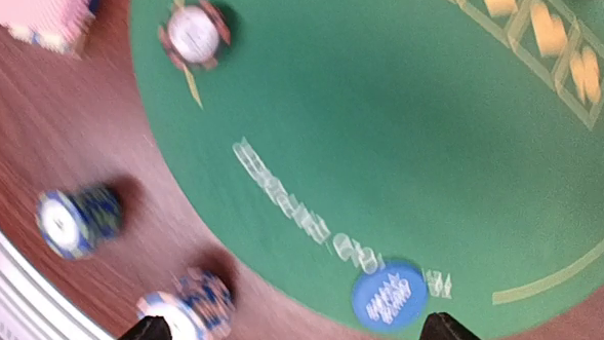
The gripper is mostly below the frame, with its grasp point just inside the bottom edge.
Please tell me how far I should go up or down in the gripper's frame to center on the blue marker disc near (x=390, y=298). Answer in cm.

Down: 7.8 cm.

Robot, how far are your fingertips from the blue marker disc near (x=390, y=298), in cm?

13.0 cm.

